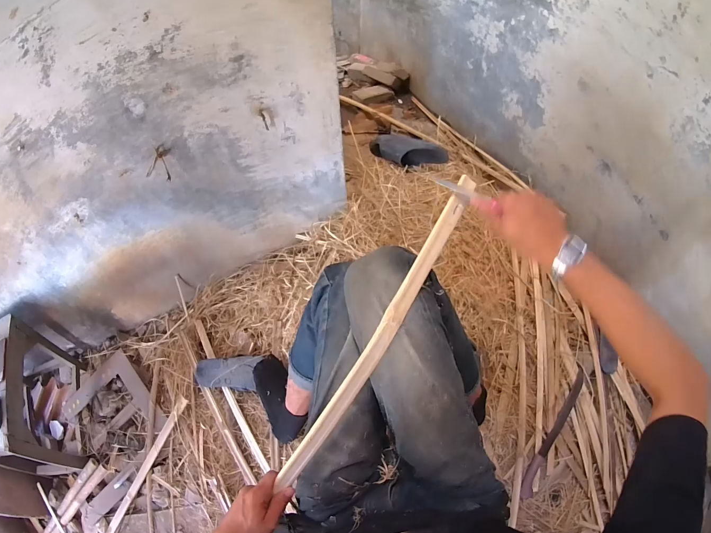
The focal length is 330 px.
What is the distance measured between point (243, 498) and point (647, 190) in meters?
1.128

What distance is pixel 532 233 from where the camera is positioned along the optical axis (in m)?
0.389

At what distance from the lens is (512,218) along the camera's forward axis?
402 mm

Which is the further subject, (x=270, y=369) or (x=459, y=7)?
(x=459, y=7)

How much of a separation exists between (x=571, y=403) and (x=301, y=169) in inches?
39.94

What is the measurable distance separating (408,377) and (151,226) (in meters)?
0.730

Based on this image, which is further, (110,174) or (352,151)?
(352,151)

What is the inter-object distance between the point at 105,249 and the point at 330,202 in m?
0.678

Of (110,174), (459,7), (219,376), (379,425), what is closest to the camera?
(379,425)

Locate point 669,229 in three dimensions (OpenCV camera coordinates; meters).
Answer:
(0.839, -0.096, 0.564)

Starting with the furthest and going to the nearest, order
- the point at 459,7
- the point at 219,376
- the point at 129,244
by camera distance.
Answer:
the point at 459,7 → the point at 219,376 → the point at 129,244

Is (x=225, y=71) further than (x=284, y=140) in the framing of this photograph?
No

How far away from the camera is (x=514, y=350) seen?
829 millimetres

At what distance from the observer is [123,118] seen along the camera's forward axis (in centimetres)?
47.9

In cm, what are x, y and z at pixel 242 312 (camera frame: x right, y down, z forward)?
(-34.9, 14.3, 96.4)

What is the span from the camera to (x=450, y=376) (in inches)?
16.82

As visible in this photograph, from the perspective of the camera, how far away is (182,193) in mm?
719

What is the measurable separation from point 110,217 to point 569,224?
4.671 ft

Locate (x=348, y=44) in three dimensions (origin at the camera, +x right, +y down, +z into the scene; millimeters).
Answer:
(-63, -1552, 1903)

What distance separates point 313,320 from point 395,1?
163.9 centimetres

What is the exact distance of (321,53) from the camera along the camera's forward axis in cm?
57.5

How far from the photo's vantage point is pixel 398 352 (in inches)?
16.34

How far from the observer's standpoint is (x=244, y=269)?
1.015 meters
